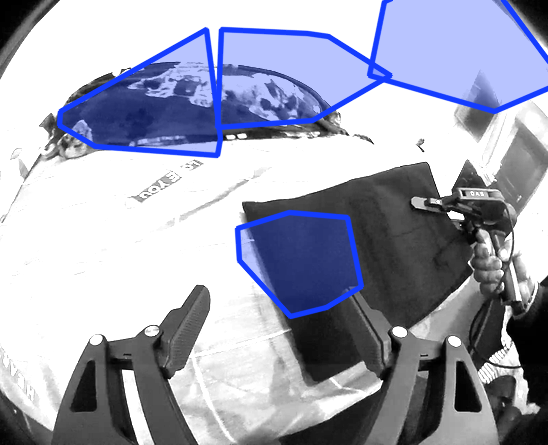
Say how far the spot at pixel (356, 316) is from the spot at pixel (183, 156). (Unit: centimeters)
39.0 cm
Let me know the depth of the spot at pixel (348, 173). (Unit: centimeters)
47.0 cm
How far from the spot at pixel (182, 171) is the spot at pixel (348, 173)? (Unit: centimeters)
36.5 cm
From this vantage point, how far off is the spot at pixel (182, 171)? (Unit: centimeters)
32.8 cm
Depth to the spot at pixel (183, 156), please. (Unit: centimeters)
35.7 cm
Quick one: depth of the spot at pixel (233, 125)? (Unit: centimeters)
40.9 cm
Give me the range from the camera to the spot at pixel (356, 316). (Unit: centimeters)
8.9 cm
